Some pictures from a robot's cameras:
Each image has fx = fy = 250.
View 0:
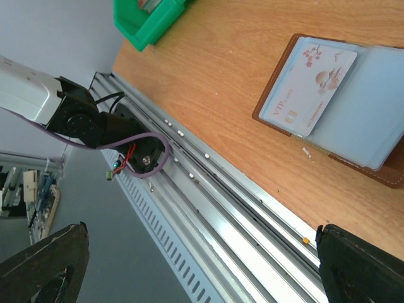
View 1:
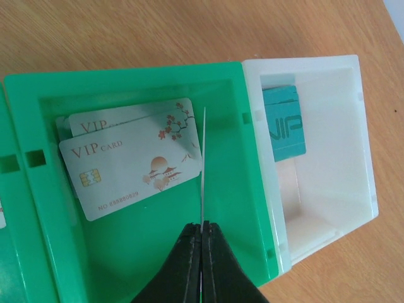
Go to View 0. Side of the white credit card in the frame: right.
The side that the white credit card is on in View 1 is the left.
